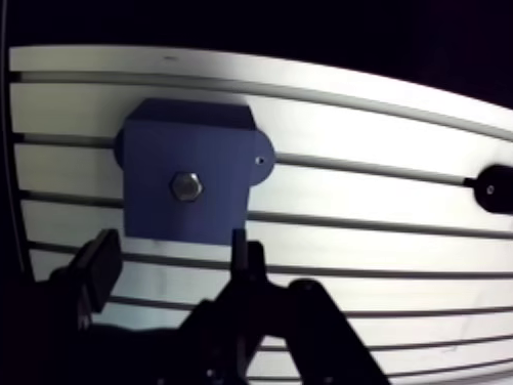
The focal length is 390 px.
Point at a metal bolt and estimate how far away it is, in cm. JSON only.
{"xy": [185, 183], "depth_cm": 22.2}
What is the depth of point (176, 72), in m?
0.264
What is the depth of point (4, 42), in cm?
24.2
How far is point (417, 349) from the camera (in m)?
0.399
